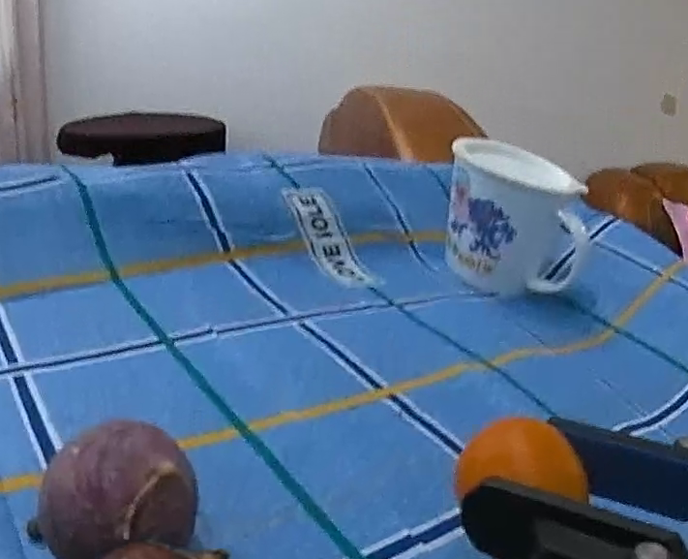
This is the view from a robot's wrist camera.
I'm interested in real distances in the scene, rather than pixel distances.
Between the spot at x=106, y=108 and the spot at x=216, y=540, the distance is 248.6 cm.
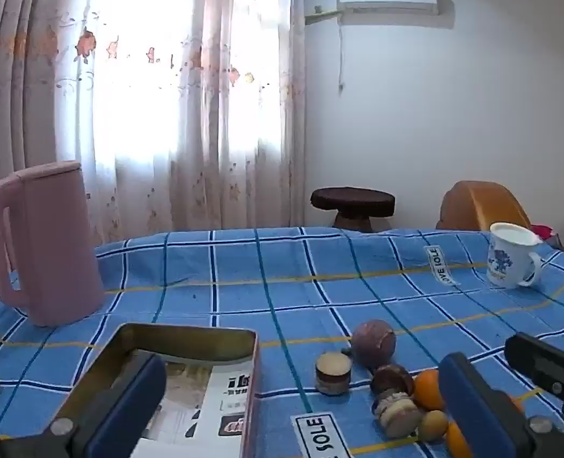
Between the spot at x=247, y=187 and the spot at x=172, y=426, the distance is 185.8 cm.
